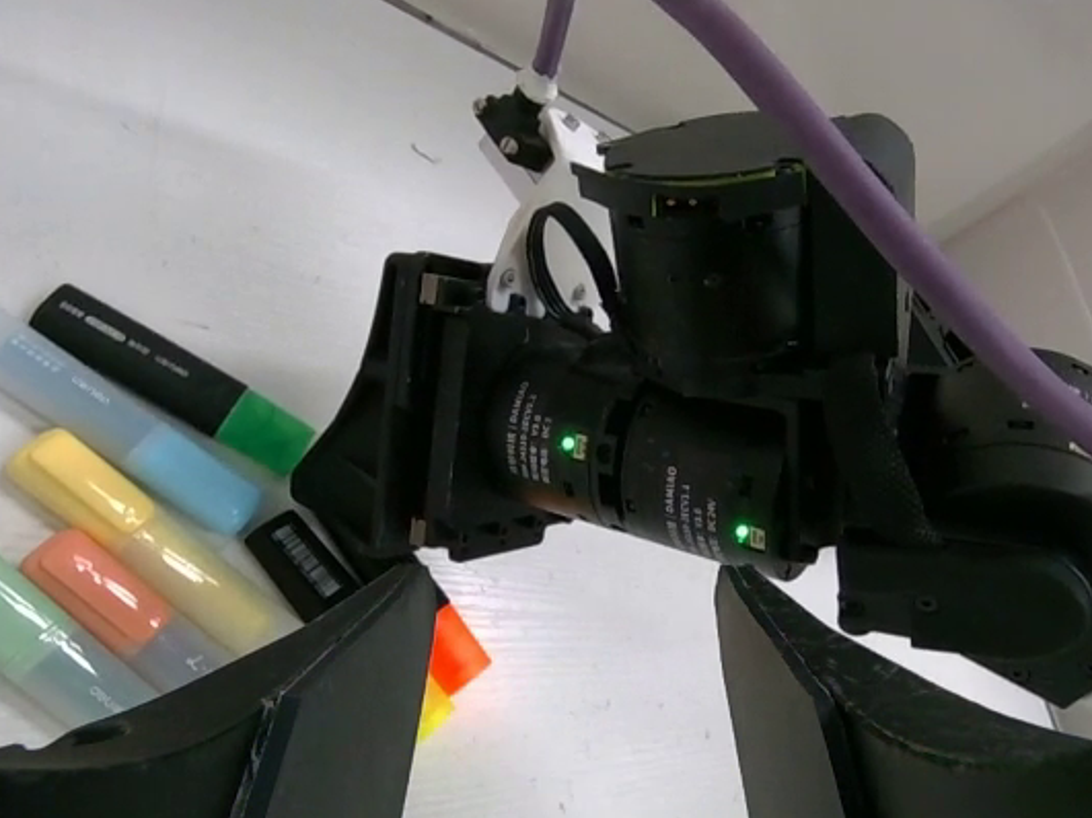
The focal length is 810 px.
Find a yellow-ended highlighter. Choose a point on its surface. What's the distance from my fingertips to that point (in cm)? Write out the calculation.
Where the fingertips would meet: pixel (572, 580), depth ≈ 14.9 cm
Yellow-ended highlighter: pixel (56, 469), depth ≈ 26.5 cm
Forward = object depth − fingertip depth = 26.5 − 14.9 = 11.6 cm
Right of the fingertips ≈ -17.7 cm
Down from the fingertips ≈ -2.4 cm
Distance = √(forward² + right² + down²) = √(11.6² + (-17.7)² + (-2.4)²) = 21.3 cm
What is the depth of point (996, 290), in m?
0.853
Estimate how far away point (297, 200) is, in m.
0.396
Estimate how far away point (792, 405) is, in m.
0.193
